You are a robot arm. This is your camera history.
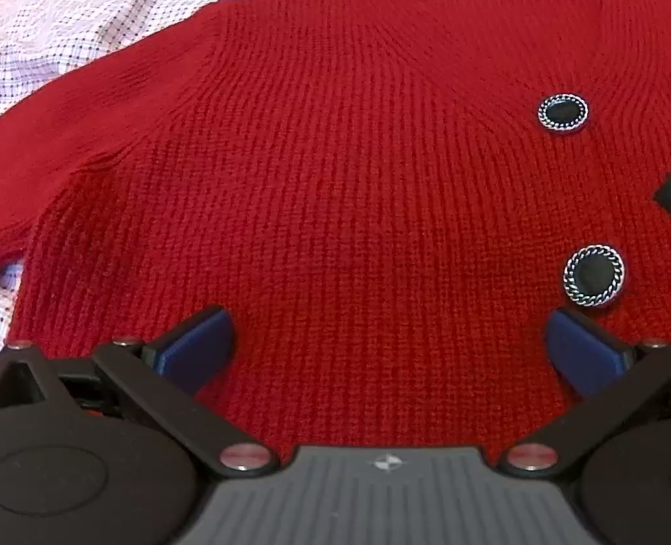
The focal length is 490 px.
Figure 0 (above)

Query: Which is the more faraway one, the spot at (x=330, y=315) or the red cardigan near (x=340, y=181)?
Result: red cardigan near (x=340, y=181)
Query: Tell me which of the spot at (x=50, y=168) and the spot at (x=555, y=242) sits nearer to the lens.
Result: spot at (x=555, y=242)
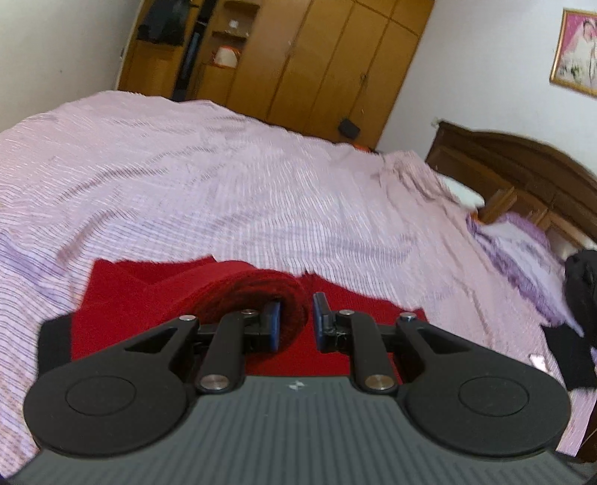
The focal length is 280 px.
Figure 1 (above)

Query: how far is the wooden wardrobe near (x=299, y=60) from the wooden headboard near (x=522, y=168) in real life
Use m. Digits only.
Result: 2.020
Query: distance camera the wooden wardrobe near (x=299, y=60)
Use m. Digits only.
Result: 2.166
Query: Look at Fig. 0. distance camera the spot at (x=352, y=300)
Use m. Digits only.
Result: 0.154
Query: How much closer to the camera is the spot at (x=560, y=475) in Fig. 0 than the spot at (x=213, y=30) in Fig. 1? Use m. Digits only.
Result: 2.148
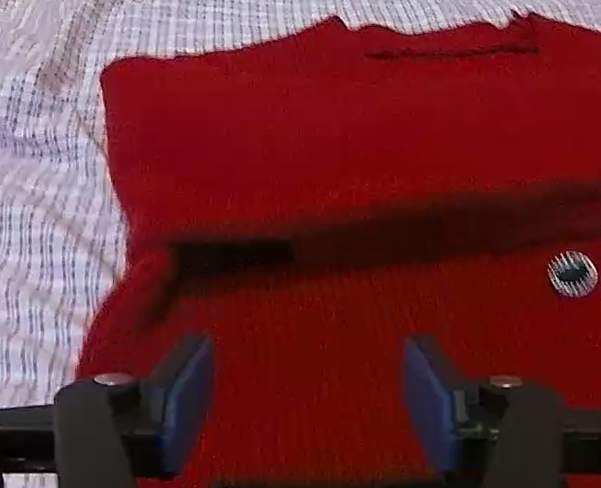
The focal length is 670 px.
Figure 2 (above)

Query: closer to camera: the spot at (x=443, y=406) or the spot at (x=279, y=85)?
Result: spot at (x=443, y=406)
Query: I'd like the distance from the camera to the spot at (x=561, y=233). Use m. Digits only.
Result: 0.298
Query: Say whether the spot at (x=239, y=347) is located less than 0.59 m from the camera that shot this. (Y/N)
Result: Y.
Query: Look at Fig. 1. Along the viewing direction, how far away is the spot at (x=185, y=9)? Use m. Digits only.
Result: 1.838
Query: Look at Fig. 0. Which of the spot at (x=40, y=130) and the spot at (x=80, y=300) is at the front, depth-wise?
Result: spot at (x=80, y=300)
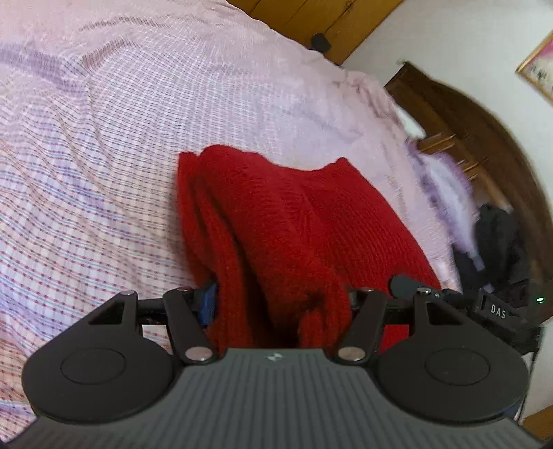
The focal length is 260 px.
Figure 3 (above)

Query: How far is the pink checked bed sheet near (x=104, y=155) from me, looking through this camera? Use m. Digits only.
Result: 0.191
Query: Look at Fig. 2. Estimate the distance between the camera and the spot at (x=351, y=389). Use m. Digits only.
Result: 0.247
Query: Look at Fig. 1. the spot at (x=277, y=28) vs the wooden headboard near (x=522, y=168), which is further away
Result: spot at (x=277, y=28)
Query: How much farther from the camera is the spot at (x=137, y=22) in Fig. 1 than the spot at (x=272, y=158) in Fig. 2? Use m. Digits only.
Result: 1.628
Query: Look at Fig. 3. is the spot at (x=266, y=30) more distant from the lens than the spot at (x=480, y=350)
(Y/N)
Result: Y.
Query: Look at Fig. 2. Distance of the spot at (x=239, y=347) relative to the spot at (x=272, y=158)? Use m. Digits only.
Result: 0.095
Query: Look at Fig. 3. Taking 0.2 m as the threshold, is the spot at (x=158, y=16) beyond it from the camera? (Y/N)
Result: Y.
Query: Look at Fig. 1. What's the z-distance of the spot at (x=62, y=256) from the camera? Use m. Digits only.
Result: 0.230
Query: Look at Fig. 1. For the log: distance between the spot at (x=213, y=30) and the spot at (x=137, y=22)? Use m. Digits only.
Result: 0.908
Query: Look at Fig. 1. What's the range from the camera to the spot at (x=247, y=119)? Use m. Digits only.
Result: 1.241
